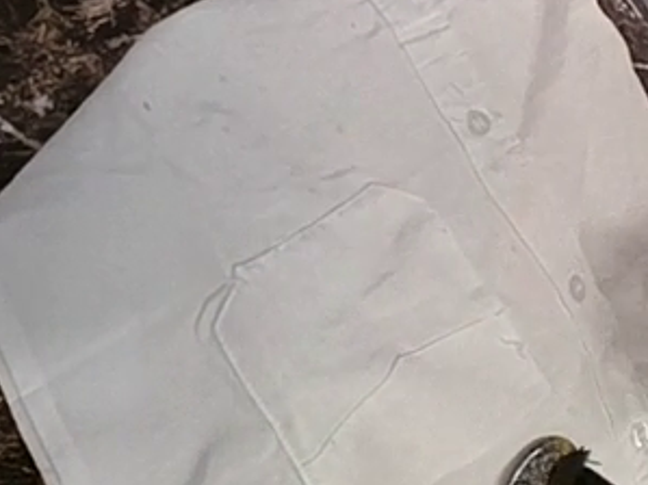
**Question:** What's the camera depth reading for the surface at (x=215, y=371)?
**Answer:** 24.0 cm

**Question:** Checking: how far is the surface at (x=337, y=423) from my camera right now?
**Answer:** 25.8 cm

**Question:** Measure the straight-line distance from the surface at (x=337, y=423) to the surface at (x=215, y=371).
**Answer:** 4.9 cm

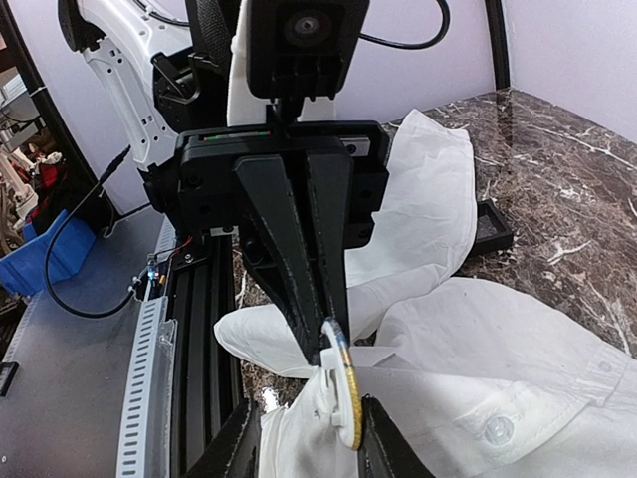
**Question:** What's the camera depth reading for the surface at (x=541, y=378)?
**Answer:** 20.9 cm

**Question:** Checking: how far is the surface at (x=379, y=180) from my camera right now?
**Answer:** 17.0 cm

**Question:** Measure the straight-line distance from the surface at (x=379, y=180) to the surface at (x=411, y=272).
**Answer:** 16.7 cm

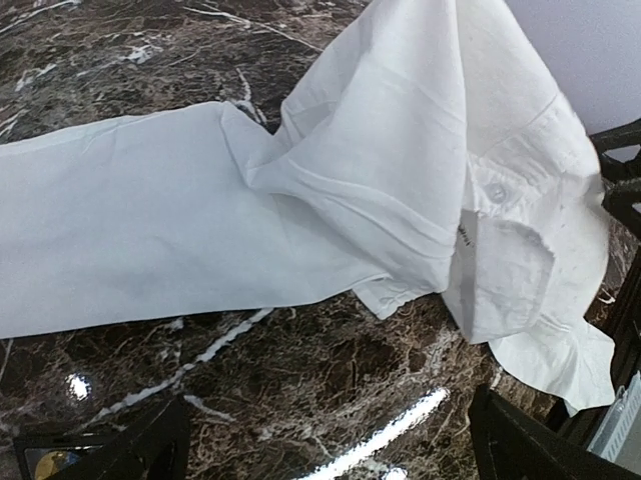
**Question:** What's the camera depth reading for the surface at (x=87, y=113)?
**Answer:** 21.6 cm

**Question:** Checking: how far is the surface at (x=475, y=328) from my camera right now?
**Answer:** 21.9 cm

**Question:** Measure the straight-line distance from the surface at (x=468, y=362) to the surface at (x=353, y=168).
**Answer:** 17.5 cm

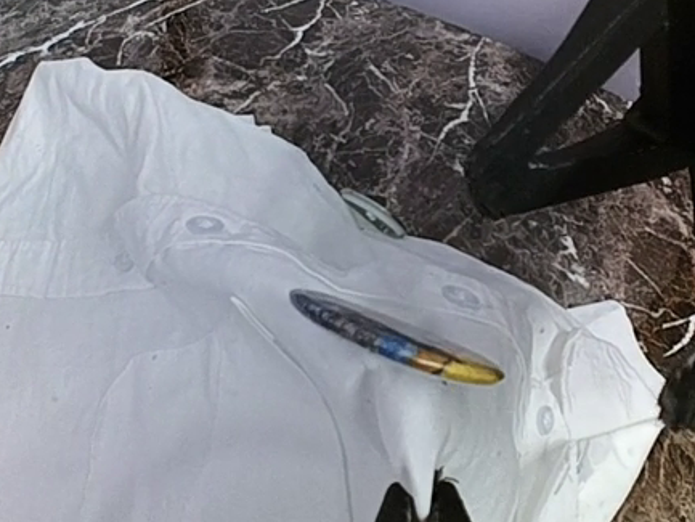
**Question:** What's the camera depth reading for the surface at (x=363, y=69)?
**Answer:** 44.1 cm

**Question:** Checking: how far is the surface at (x=443, y=132) from my camera right now?
**Answer:** 40.5 cm

**Question:** Measure the straight-line distance from the surface at (x=474, y=36) to the surface at (x=575, y=52).
**Answer:** 46.2 cm

